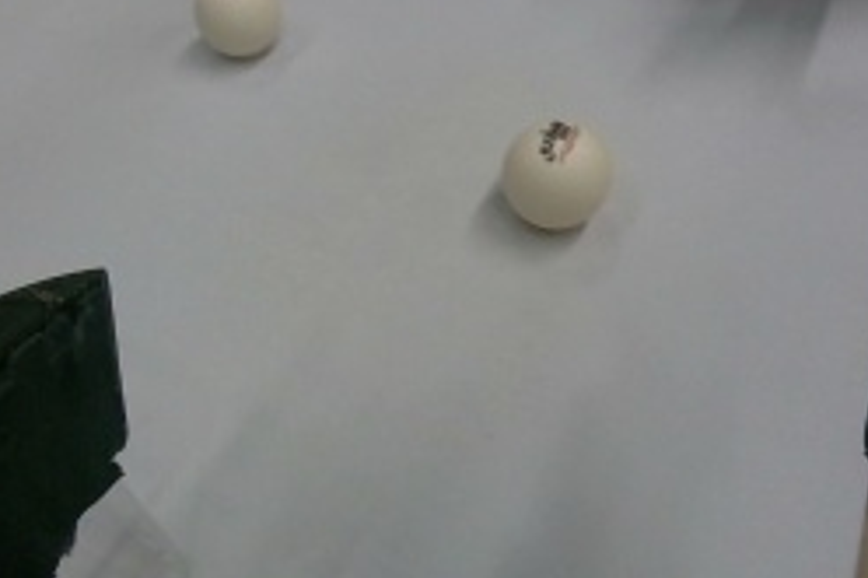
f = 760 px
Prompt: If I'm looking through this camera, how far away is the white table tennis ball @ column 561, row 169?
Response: The depth is 26.5 cm.

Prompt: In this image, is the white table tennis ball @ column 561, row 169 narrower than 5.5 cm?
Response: Yes.

